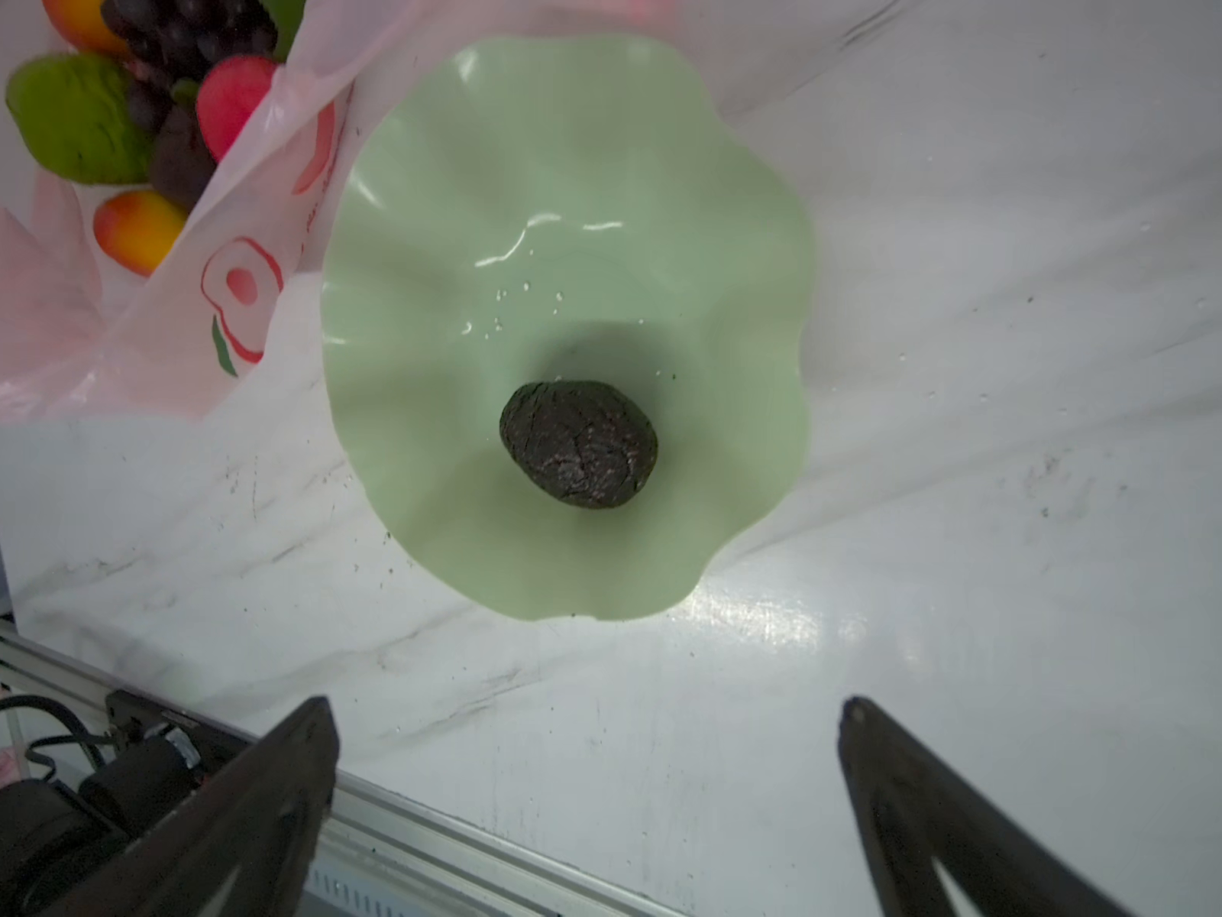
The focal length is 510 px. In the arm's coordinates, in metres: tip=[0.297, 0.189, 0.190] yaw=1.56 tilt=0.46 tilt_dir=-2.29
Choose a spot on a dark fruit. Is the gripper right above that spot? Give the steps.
Dark fruit: pixel (579, 437)
Spot straight below the gripper: (688, 502)
Gap right in the picture ≈ -0.046 m
Gap up in the picture ≈ 0.027 m
Picture right, in the arm's axes = (cos(yaw), sin(yaw)) = (cos(1.56), sin(1.56)) = (0.011, 1.000)
Picture up, in the arm's axes = (-sin(yaw), cos(yaw)) = (-1.000, 0.011)
Move = gap right · picture right + gap up · picture up = -0.046 · (0.011, 1.000) + 0.027 · (-1.000, 0.011) = (-0.028, -0.046) m
Target = tip + move = (0.297, 0.189) + (-0.028, -0.046) = (0.269, 0.143) m
Distance to move = √((-0.028)² + (-0.046)²) = 0.054 m
Lined up (within 0.02 m)? 0.054 ≥ 0.02, so no
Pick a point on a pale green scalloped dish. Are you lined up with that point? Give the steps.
Pale green scalloped dish: pixel (568, 234)
Spot straight below the gripper: (688, 502)
Gap right in the picture ≈ -0.070 m
Gap up in the picture ≈ 0.114 m
Picture right, in the arm's axes = (cos(yaw), sin(yaw)) = (cos(1.56), sin(1.56)) = (0.011, 1.000)
Picture up, in the arm's axes = (-sin(yaw), cos(yaw)) = (-1.000, 0.011)
Move = gap right · picture right + gap up · picture up = -0.070 · (0.011, 1.000) + 0.114 · (-1.000, 0.011) = (-0.115, -0.069) m
Target = tip + move = (0.297, 0.189) + (-0.115, -0.069) = (0.182, 0.120) m
Distance to move = √((-0.115)² + (-0.069)²) = 0.134 m
Lined up (within 0.02 m)? 0.134 ≥ 0.02, so no
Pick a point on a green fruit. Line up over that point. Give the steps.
Green fruit: pixel (85, 138)
Spot straight below the gripper: (688, 502)
Gap right in the picture ≈ -0.357 m
Gap up in the picture ≈ 0.175 m
Picture right, in the arm's axes = (cos(yaw), sin(yaw)) = (cos(1.56), sin(1.56)) = (0.011, 1.000)
Picture up, in the arm's axes = (-sin(yaw), cos(yaw)) = (-1.000, 0.011)
Move = gap right · picture right + gap up · picture up = -0.357 · (0.011, 1.000) + 0.175 · (-1.000, 0.011) = (-0.179, -0.355) m
Target = tip + move = (0.297, 0.189) + (-0.179, -0.355) = (0.118, -0.166) m
Distance to move = √((-0.179)² + (-0.355)²) = 0.398 m
Lined up to begin with (within 0.02 m)? 0.398 ≥ 0.02, so no
